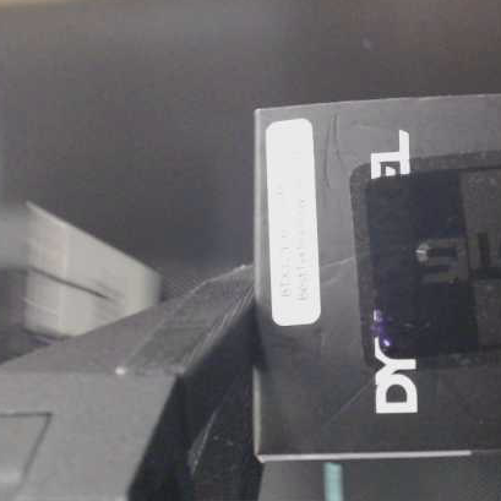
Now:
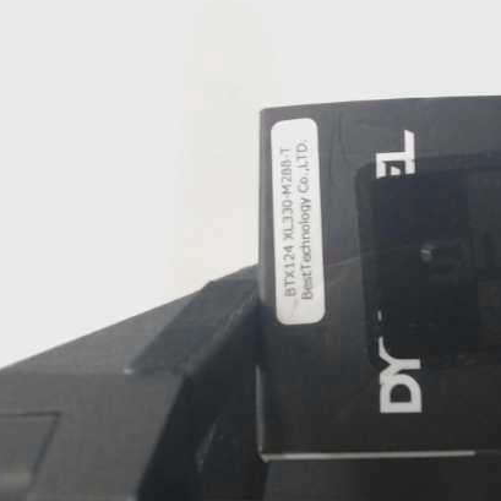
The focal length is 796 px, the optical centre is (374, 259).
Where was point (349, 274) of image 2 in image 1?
moved
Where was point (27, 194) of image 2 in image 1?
out of view
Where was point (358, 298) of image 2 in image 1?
moved
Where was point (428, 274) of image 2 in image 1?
moved
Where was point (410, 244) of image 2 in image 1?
moved
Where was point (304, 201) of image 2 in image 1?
moved
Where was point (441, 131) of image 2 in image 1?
moved
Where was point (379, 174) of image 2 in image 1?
moved
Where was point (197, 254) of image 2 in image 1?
out of view
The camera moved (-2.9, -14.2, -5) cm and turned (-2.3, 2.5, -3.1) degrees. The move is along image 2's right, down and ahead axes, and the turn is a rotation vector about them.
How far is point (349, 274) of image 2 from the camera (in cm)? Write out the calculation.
Same point in image 1: it moved, so can't triangulate
Depth by eye ≈ 12.8 cm
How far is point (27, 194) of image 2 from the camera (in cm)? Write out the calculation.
Same point in image 1: out of view, so can't triangulate
Depth by eye ≈ 19.6 cm
